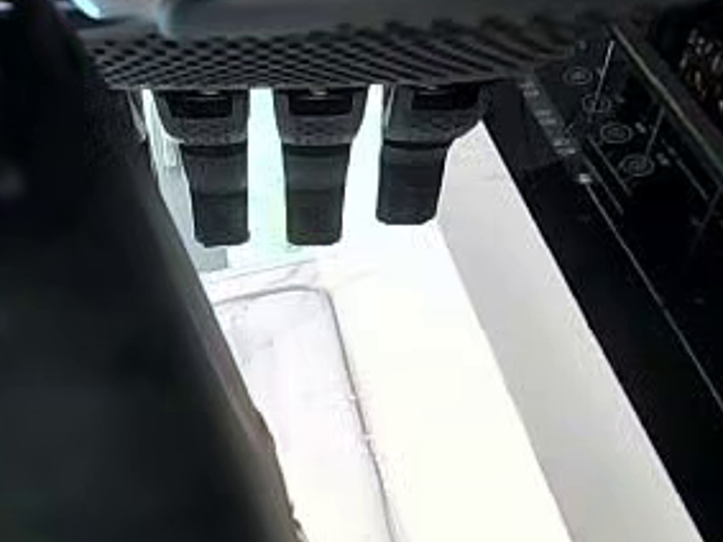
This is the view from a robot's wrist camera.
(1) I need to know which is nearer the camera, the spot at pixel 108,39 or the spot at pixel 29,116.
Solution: spot at pixel 29,116
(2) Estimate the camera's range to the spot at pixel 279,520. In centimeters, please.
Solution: 7.6
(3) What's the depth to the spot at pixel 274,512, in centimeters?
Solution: 7.5
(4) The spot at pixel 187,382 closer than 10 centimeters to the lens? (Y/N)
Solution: Y.
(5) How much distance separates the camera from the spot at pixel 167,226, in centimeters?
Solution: 6.4
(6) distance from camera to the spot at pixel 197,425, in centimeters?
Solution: 6.4
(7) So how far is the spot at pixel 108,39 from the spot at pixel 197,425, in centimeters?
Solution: 3.9
